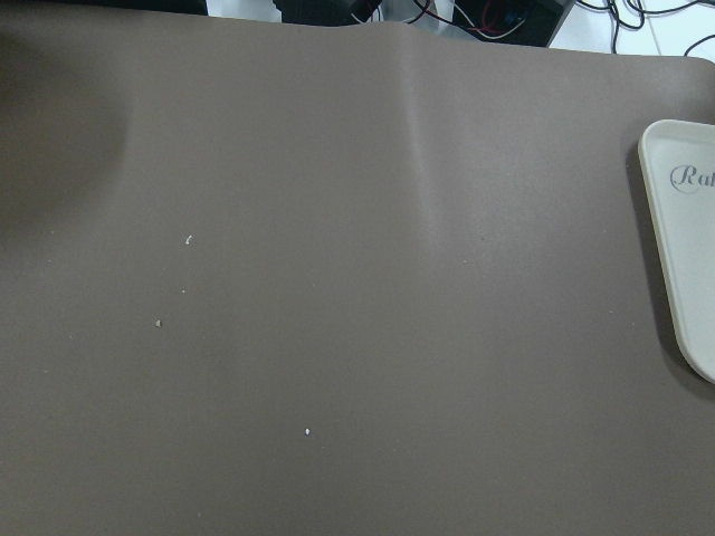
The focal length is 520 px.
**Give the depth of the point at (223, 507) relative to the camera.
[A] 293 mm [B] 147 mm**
[A]

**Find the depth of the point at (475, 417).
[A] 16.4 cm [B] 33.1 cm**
[B]

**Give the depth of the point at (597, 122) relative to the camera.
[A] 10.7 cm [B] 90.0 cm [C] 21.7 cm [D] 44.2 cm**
[D]

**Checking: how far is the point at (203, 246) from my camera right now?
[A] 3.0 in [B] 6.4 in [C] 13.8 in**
[C]

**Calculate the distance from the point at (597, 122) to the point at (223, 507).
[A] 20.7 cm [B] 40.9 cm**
[B]

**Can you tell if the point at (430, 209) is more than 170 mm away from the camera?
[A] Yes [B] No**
[A]

